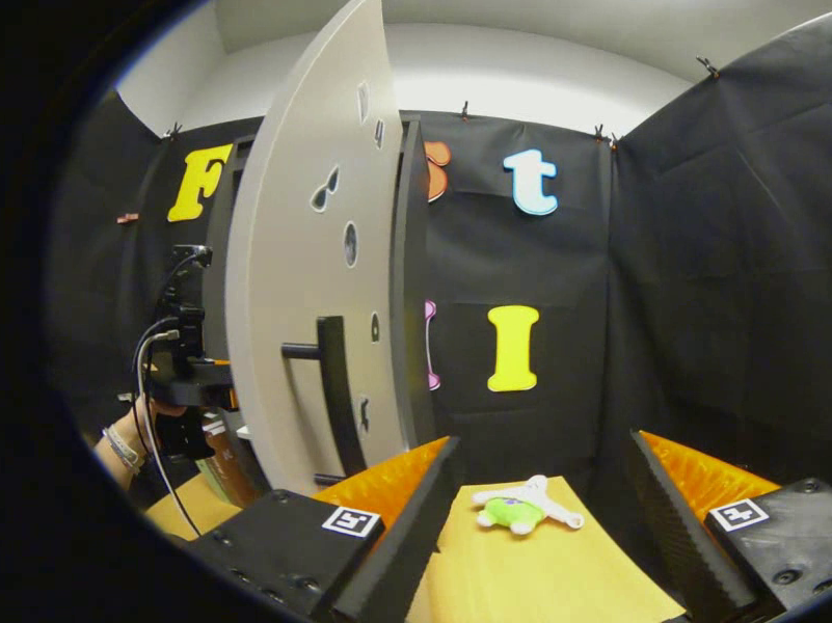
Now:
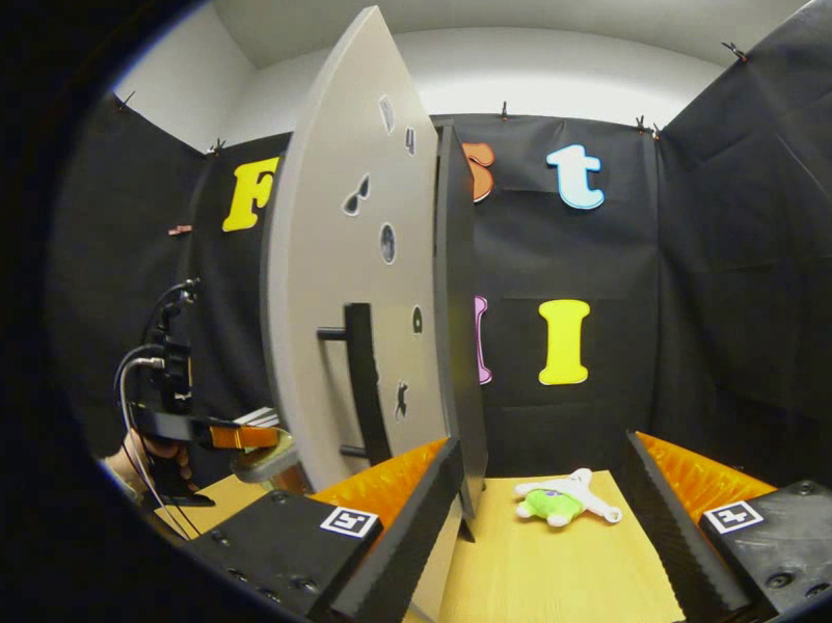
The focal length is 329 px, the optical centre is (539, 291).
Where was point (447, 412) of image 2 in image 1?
[403, 419]
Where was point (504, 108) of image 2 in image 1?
[465, 108]
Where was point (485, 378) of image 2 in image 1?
[434, 384]
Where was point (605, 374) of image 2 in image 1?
[553, 381]
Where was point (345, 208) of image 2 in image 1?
[313, 202]
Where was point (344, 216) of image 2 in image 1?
[311, 211]
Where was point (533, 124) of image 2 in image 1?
[492, 126]
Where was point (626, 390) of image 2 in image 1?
[575, 398]
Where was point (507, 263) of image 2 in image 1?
[457, 266]
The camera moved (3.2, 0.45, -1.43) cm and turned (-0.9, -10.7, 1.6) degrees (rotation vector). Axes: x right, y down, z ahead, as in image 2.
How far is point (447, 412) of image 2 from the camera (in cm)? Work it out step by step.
Match in image 1: (403, 419)
Lens distortion: too large to triangulate
Depth ≈ 47.9 cm
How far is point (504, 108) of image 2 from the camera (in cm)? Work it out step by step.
Match in image 1: (465, 108)
Lens distortion: too large to triangulate
Depth ≈ 100.7 cm
